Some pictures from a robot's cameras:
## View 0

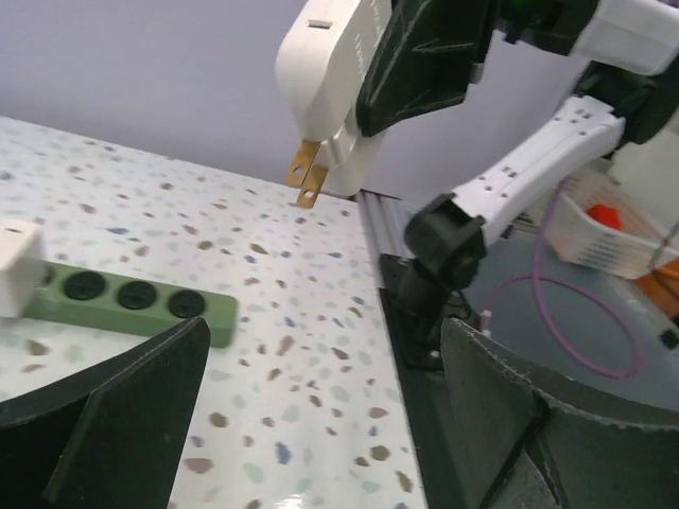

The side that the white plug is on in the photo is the left.
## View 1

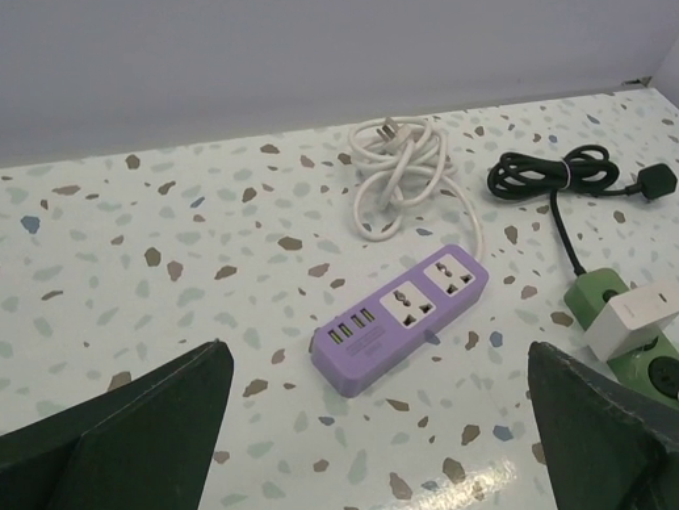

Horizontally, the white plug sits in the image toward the right.
